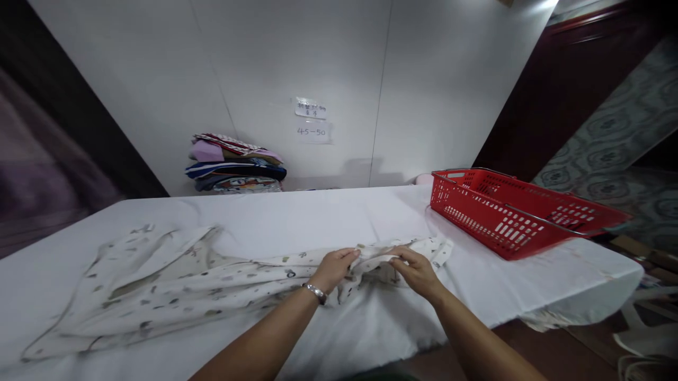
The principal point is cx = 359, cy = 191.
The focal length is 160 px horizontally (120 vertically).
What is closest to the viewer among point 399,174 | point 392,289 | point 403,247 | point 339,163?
point 403,247

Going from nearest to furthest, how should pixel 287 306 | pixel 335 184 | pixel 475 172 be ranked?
pixel 287 306, pixel 475 172, pixel 335 184

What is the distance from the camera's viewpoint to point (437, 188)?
73.1 centimetres

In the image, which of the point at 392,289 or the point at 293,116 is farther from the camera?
the point at 293,116

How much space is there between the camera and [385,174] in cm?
179.3

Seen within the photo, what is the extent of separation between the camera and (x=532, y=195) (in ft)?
2.150

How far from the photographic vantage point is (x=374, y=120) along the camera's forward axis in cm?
133.7

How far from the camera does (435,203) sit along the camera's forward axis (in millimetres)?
771

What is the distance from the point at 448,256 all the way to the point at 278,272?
48.7 centimetres

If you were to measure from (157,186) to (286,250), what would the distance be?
1260 mm

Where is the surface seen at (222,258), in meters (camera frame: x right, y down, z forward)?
(-0.380, 0.248, 0.455)

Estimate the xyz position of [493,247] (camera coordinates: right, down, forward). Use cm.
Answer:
(46.7, 26.3, 57.2)

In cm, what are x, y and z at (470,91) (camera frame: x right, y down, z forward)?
(98.1, -117.6, 145.4)

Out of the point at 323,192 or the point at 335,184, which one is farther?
the point at 335,184

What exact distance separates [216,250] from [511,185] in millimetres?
1155

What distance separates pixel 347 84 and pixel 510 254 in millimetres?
1491

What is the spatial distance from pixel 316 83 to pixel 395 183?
138.3 centimetres

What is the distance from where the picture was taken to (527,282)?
46.9 centimetres

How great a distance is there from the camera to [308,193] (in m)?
0.868

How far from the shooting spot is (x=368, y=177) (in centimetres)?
169.2

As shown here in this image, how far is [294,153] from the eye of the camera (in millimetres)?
1247

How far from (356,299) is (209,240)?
1.687 feet

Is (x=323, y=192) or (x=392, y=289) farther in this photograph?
(x=323, y=192)
